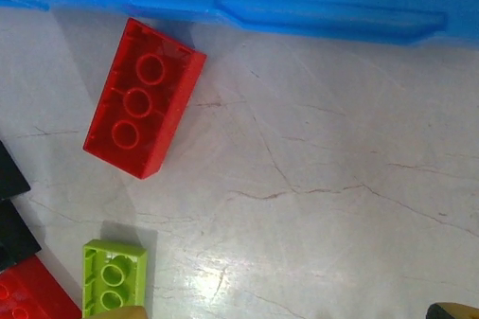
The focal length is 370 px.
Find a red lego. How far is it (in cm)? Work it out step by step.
Location: (145, 97)
Edge pixels: (114, 164), (168, 37)
Size in pixels = sqrt((168 - 114)^2 + (164 - 37)^2) = 138 px
Actual size ≈ 6.3 cm
Depth = focal length * actual size / size in pixels = 370 * 6.3 / 138 = 16.9 cm
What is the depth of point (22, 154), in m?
0.201
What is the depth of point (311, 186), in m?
0.190
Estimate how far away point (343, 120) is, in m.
0.181
